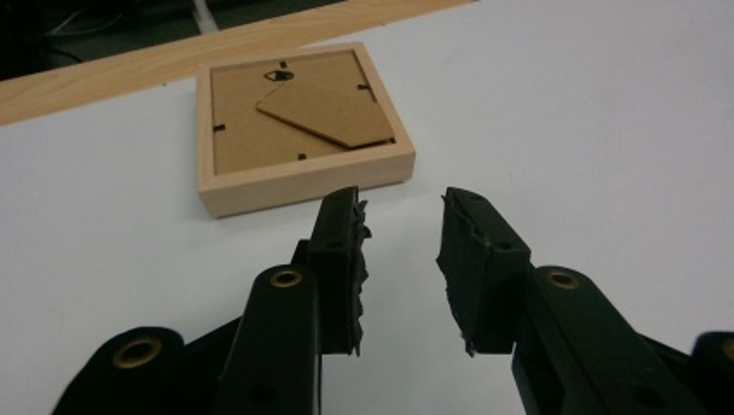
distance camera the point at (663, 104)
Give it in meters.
0.295

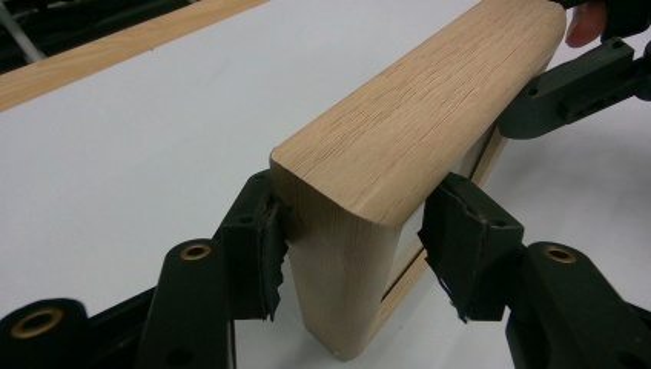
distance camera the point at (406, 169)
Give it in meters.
0.072

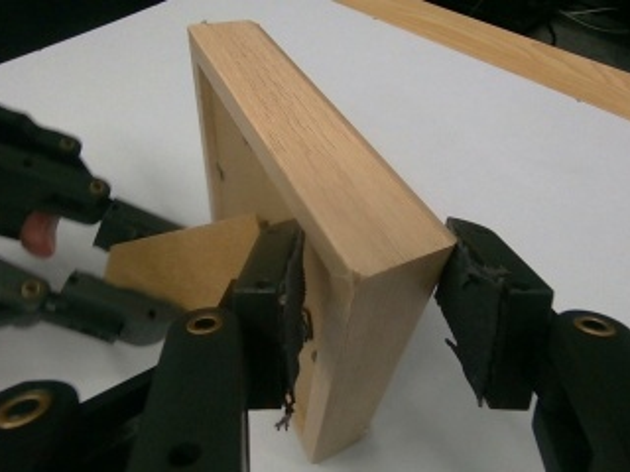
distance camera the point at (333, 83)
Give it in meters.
0.340

